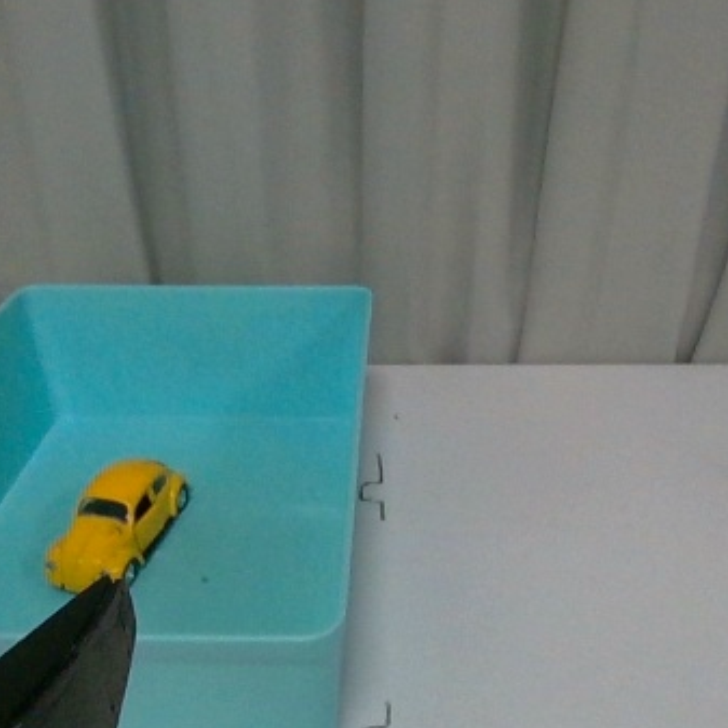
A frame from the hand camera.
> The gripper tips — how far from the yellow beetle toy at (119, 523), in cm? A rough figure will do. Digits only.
38
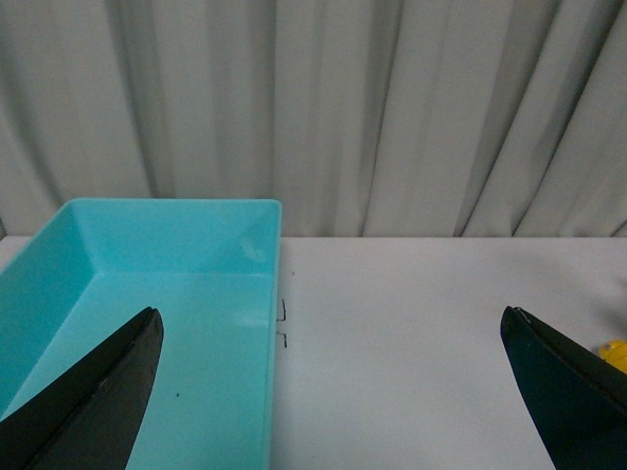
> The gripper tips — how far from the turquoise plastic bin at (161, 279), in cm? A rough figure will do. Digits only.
44
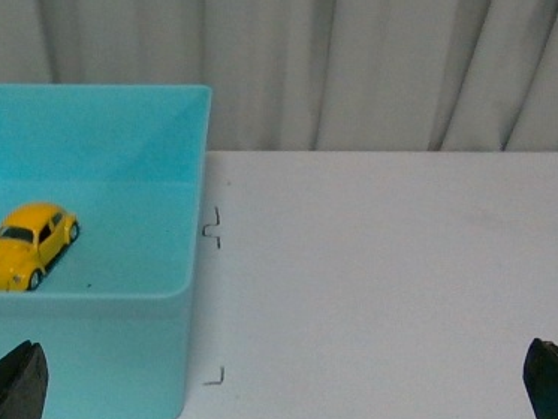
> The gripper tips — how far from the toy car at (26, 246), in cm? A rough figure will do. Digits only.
37
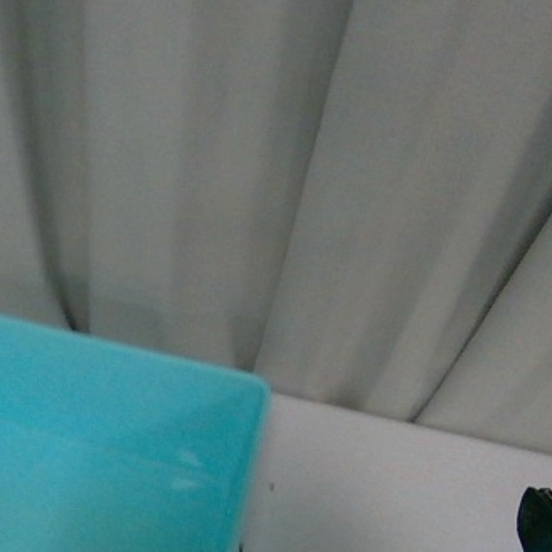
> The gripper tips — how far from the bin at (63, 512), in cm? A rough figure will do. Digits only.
35
